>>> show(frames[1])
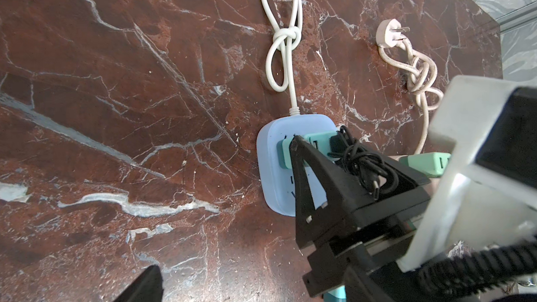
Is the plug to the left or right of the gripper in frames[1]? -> right
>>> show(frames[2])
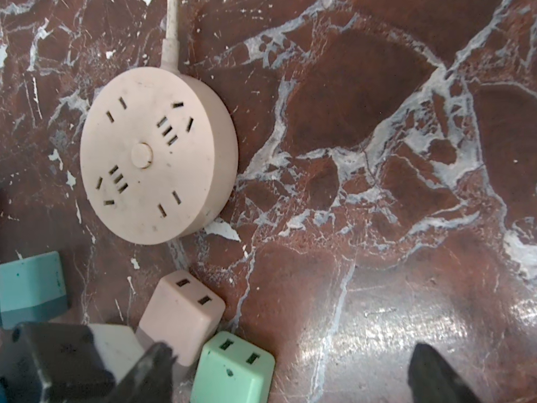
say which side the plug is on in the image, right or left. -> left
